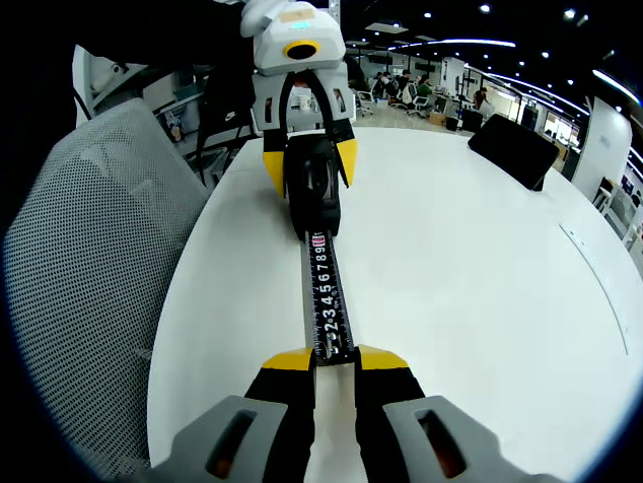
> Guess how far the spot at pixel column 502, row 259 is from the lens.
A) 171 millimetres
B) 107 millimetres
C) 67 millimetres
A) 171 millimetres
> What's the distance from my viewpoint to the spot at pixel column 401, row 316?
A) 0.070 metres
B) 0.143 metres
B) 0.143 metres
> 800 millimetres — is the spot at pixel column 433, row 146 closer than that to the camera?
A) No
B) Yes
B) Yes
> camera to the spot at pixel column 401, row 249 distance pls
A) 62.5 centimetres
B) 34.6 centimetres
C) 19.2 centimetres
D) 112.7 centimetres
C) 19.2 centimetres
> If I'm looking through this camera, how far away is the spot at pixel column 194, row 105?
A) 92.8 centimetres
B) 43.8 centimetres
A) 92.8 centimetres
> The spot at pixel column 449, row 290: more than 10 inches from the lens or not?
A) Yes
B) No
B) No
